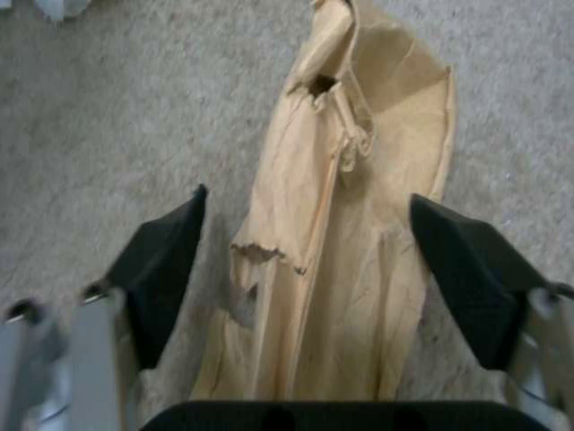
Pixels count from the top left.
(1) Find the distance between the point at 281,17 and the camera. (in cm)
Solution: The depth is 18 centimeters.
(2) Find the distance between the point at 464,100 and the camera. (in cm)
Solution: The depth is 18 centimeters.
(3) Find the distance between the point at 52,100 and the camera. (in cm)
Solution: The depth is 16 centimeters.
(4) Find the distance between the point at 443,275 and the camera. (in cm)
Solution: The depth is 11 centimeters.
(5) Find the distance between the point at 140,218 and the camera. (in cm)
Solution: The depth is 15 centimeters.
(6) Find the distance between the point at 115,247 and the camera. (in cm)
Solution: The depth is 14 centimeters.
